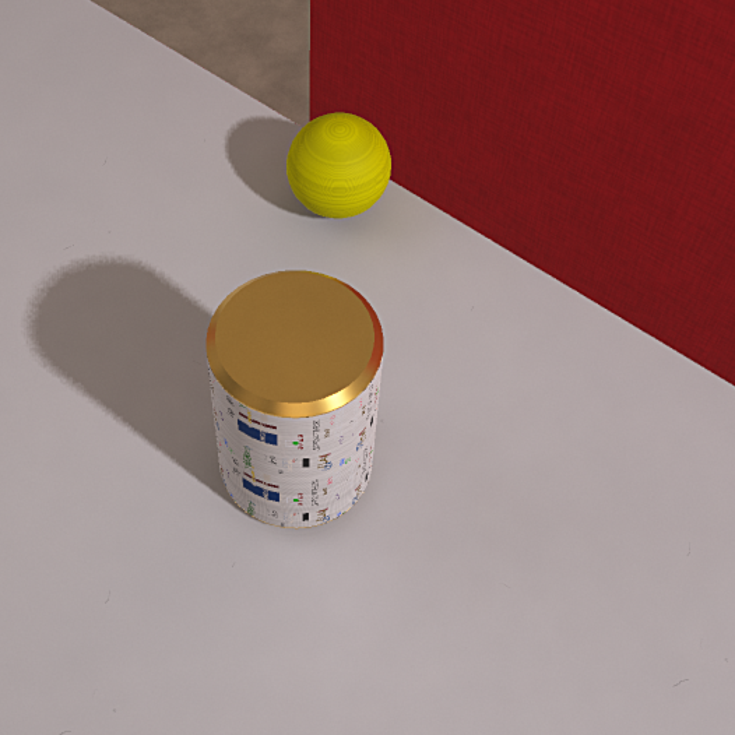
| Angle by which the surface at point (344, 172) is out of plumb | 40° |
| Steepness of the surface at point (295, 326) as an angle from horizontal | 0° |
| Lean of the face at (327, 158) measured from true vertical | 53° |
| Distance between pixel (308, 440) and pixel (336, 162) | 0.190 metres |
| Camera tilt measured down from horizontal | 57° |
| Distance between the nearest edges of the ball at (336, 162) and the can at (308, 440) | 0.104 metres |
